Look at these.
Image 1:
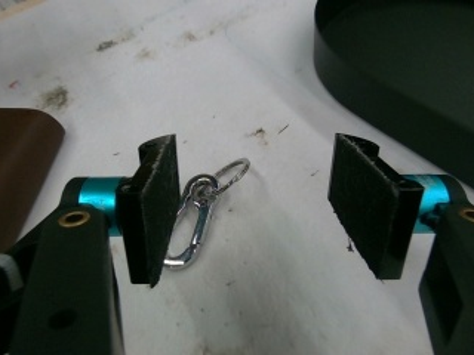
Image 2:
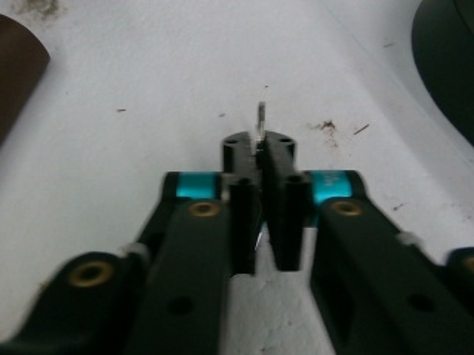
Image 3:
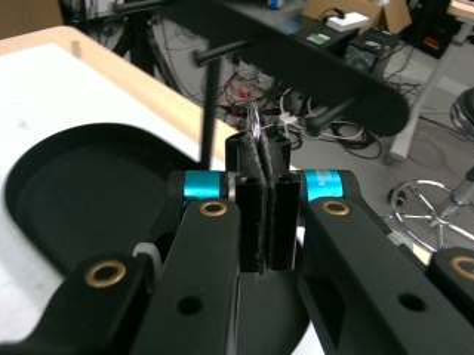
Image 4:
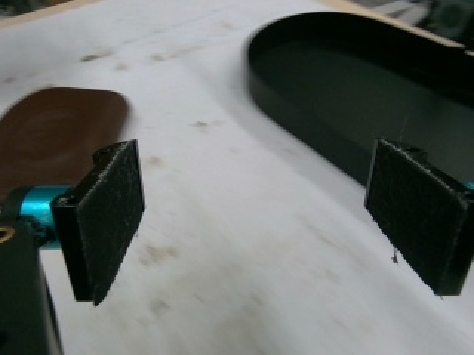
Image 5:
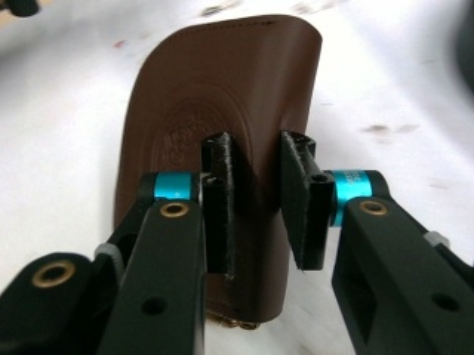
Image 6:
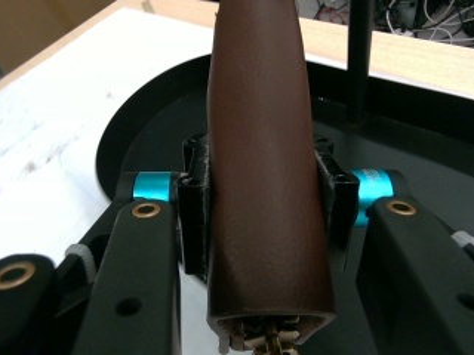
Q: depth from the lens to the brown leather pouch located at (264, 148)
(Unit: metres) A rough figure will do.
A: Roughly 0.09 meters.
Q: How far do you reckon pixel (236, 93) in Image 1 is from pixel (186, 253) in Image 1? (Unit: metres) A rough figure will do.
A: Roughly 0.11 meters.
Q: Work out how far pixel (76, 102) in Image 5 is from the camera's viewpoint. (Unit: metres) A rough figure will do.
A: Roughly 0.23 meters.
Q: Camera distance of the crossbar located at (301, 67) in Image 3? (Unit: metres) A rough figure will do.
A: Roughly 0.17 meters.
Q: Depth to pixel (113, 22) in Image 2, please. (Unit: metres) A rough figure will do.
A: Roughly 0.16 meters.
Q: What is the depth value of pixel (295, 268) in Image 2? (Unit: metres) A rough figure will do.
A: Roughly 0.08 meters.
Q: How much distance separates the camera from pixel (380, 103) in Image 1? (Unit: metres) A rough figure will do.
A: Roughly 0.16 meters.
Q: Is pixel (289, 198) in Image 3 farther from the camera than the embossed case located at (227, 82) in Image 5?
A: No.
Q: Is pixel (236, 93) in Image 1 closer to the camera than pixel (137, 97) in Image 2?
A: No.
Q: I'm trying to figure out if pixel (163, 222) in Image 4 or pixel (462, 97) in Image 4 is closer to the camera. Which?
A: Pixel (163, 222) in Image 4.
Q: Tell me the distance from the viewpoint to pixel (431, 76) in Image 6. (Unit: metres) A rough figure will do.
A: Roughly 0.25 meters.
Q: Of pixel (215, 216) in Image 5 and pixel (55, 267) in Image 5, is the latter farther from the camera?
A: No.
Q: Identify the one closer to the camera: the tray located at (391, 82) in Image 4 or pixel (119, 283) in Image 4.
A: Pixel (119, 283) in Image 4.
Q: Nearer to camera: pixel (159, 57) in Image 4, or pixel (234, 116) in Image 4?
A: Pixel (234, 116) in Image 4.
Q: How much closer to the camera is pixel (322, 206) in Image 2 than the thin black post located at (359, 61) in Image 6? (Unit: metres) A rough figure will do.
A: 0.10 meters.
